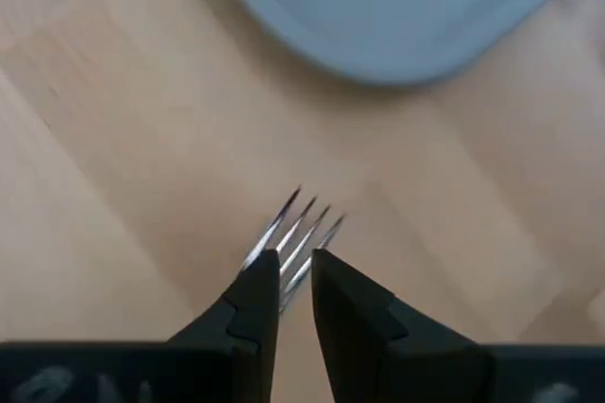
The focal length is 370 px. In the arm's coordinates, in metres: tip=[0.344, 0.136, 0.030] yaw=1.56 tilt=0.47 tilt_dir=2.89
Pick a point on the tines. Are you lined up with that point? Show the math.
Tines: at (298, 224)
Going straight down, the gripper lands at: (276, 253)
Error right in the image ≈ 0.010 m
Error up in the image ≈ 0.012 m
Image right, in the arm's axes = (cos(yaw), sin(yaw)) = (cos(1.56), sin(1.56)) = (0.011, 1.000)
Image up, in the arm's axes = (-sin(yaw), cos(yaw)) = (-1.000, 0.011)
Move = error right * image right + error up * image up = 0.010 * (0.011, 1.000) + 0.012 * (-1.000, 0.011) = (-0.012, 0.010) m
Target = tip + move = (0.344, 0.136) + (-0.012, 0.010) = (0.332, 0.146) m
Distance to move = sqrt((-0.012)^2 + 0.010^2) = 0.016 m
Lined up (within 0.02 m)? 0.016 < 0.02, so yes
